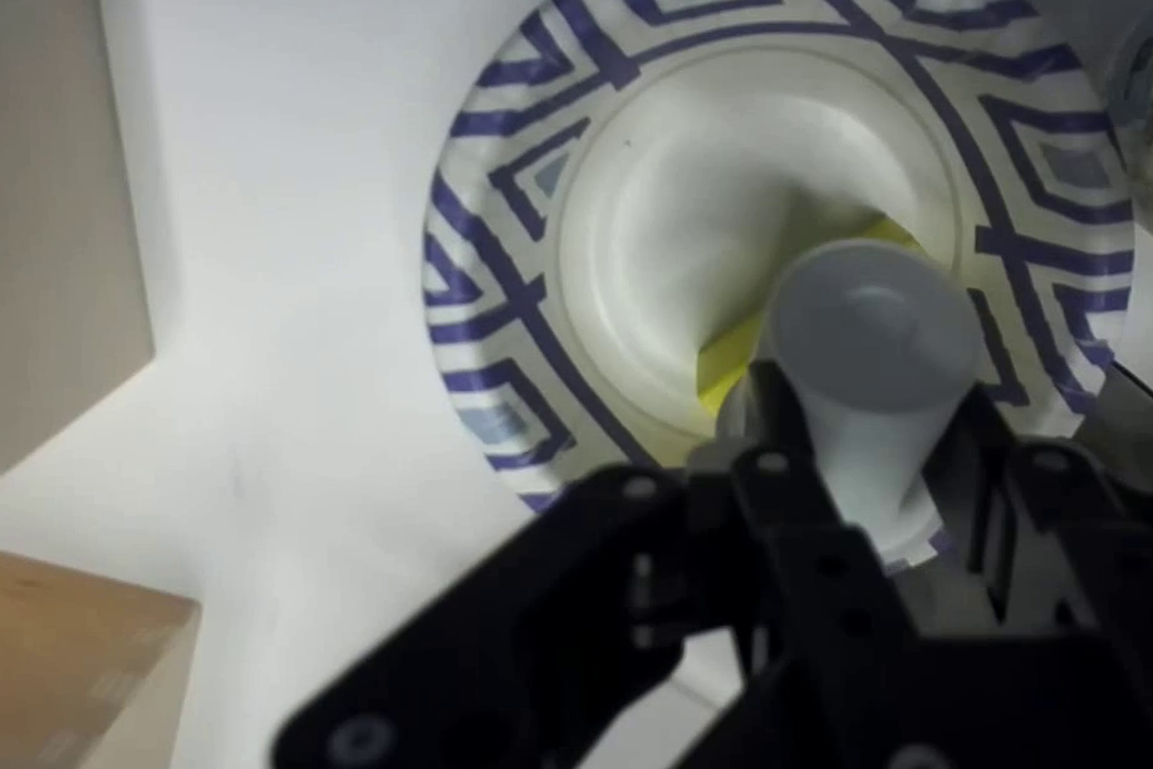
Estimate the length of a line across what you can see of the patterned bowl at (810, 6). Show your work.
Real size ~ 14.3 cm
Edges: (423, 240), (1114, 146)
Size in pixels = sqrt((1114 - 423)**2 + (240 - 146)**2) = 697 px
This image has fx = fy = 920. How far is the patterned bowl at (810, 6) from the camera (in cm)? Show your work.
Depth = focal length * real size / size in pixels = 920 * 14.3 / 697 = 18.9 cm
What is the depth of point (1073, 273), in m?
0.202
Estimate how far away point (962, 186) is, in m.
0.218
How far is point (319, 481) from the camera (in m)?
0.247
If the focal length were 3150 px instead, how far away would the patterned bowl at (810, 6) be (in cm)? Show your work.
Depth = focal length * real size / size in pixels = 3150 * 14.3 / 697 = 64.6 cm
